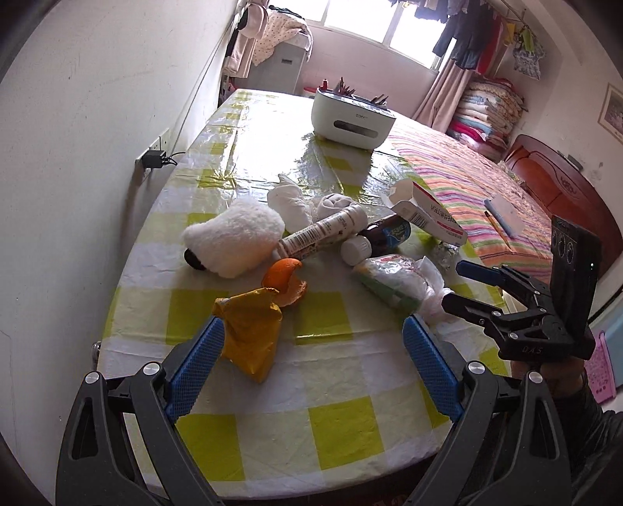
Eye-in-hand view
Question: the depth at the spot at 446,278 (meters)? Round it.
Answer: Roughly 0.32m

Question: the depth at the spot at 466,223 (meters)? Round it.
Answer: Roughly 0.49m

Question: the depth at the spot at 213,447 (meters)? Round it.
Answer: Roughly 0.12m

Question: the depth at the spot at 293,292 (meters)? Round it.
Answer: Roughly 0.21m

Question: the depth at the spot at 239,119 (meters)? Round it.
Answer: Roughly 0.53m

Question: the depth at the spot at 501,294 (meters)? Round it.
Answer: Roughly 0.34m

